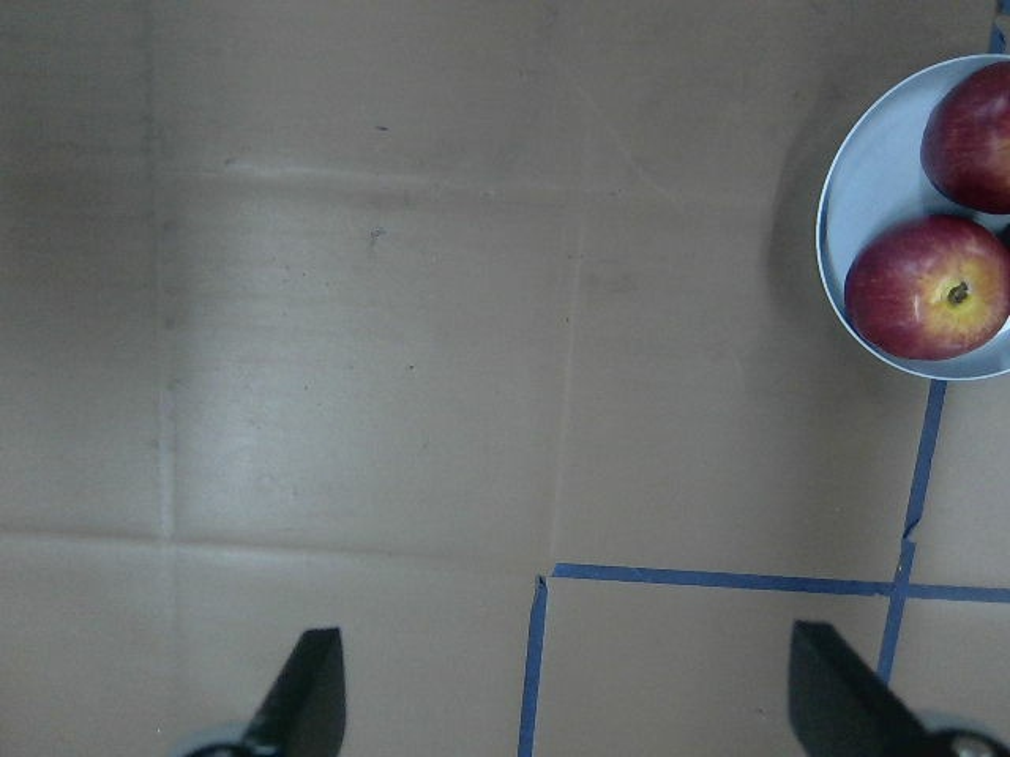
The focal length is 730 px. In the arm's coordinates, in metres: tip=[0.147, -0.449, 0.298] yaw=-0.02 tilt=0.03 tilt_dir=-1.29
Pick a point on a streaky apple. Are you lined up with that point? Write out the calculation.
Streaky apple: at (927, 287)
Where the gripper would land: (527, 411)
Offset right in the picture ≈ 0.205 m
Offset up in the picture ≈ 0.073 m
Picture right, in the arm's axes = (cos(yaw), sin(yaw)) = (cos(-0.02), sin(-0.02)) = (1.000, -0.020)
Picture up, in the arm's axes = (-sin(yaw), cos(yaw)) = (0.020, 1.000)
Move = offset right × picture right + offset up × picture up = 0.205 × (1.000, -0.020) + 0.073 × (0.020, 1.000) = (0.206, 0.069) m
Target = tip + move = (0.147, -0.449) + (0.206, 0.069) = (0.353, -0.380) m
Distance to move = √(0.206² + 0.069²) = 0.217 m
Lined up (within 0.02 m)? 0.217 ≥ 0.02, so no
